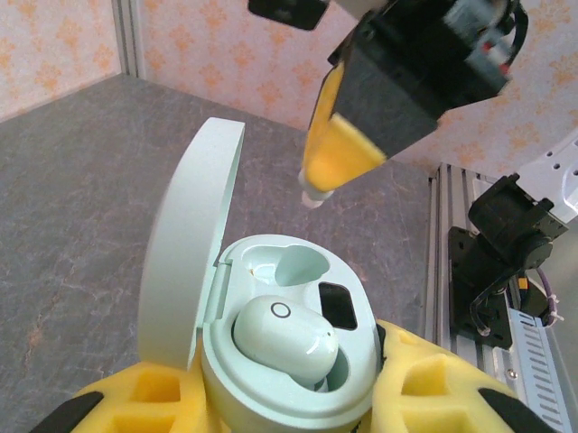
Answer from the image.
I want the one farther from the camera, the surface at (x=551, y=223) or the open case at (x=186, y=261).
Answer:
the surface at (x=551, y=223)
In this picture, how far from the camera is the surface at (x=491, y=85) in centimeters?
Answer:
about 15.6 centimetres
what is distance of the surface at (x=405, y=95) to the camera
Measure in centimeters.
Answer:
about 17.1 centimetres
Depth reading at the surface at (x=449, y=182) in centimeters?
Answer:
about 66.6 centimetres
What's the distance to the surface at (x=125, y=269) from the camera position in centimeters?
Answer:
about 40.6 centimetres
